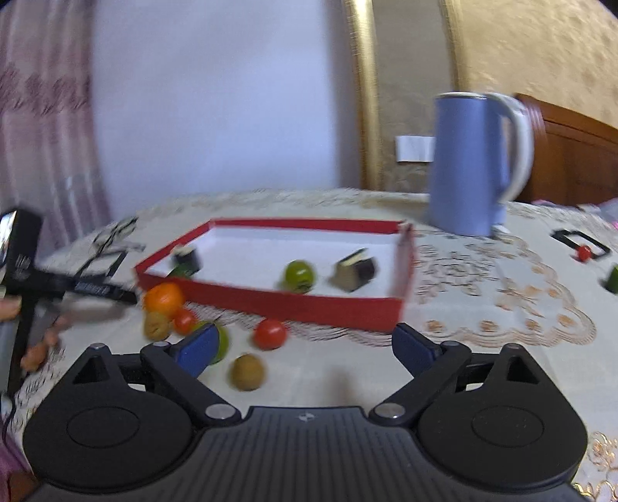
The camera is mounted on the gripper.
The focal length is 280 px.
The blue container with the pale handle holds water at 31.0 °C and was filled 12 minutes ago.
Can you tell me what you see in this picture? I see a table with a patterned white cover, holding a red-edged tray, small round fruit-like items, dark chunky pieces and a blue jug-like container, with gripper fingers in front.
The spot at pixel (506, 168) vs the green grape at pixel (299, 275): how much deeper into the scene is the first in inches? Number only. 2.7
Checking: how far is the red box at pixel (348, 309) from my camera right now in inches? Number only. 9.0
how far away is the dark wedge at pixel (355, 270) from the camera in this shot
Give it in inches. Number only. 11.0
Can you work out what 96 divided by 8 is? It is 12
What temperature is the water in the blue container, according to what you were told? 31.0 °C
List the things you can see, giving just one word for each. tray, jug, fruit, tablecloth, curtain, gripper
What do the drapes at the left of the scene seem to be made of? Fabric
